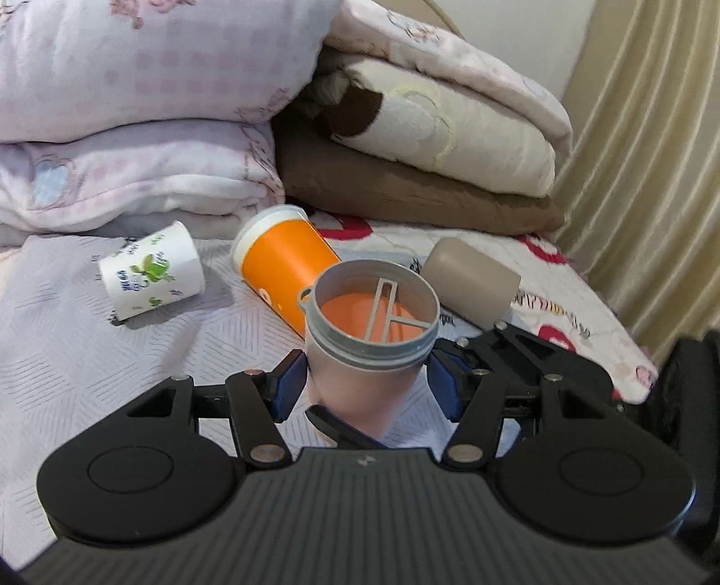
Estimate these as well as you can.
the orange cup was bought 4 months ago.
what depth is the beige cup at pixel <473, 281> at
360 mm.
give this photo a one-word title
cups
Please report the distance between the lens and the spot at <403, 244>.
528 mm.
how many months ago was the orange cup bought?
it was bought 4 months ago.
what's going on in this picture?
a black gripper is holding a pinkish cup with a grey rim over a bed, with other cups lying behind it and folded bedding stacked at the back.
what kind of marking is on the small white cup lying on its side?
green and dark print
